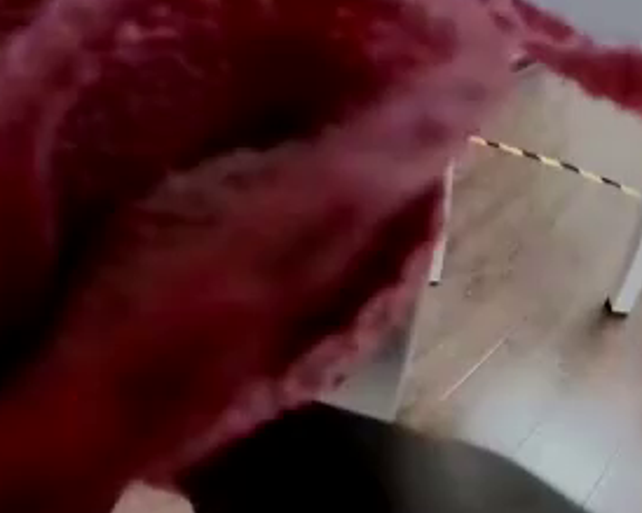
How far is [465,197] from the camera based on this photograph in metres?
1.307

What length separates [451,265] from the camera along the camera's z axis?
1045 mm

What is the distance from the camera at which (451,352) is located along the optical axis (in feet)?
2.708

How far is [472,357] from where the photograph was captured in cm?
81.3

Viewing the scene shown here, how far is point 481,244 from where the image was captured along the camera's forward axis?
110.5cm
